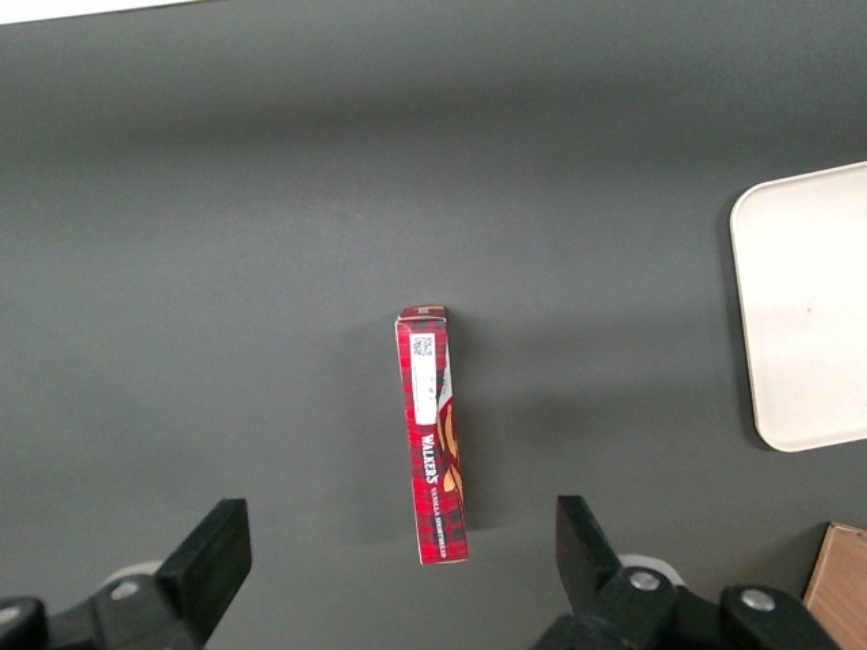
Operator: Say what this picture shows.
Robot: It shows a slim red tartan Walkers box on a grey surface, with a pale tray-like object to the right, a brown wooden-looking corner at the lower right and black gripper fingers at the bottom.
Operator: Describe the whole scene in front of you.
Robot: A narrow red tartan Walkers box stands out near the middle of a plain dark grey surface. A pale, round-cornered tray-like object is partly in view on the right, with the corner of a brown wooden-looking object below it. My two black gripper fingers reach in from the bottom edge.
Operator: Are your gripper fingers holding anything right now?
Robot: No, they're empty.
Operator: Tell me the along-axis distance from the gripper's tips to the box at x=434, y=435. I need it in mm.
Robot: About 250 millimeters.
Operator: How much left-right adjustment before the fingers are lined up with the box at x=434, y=435? I need it in mm.
Robot: 11 millimeters right.
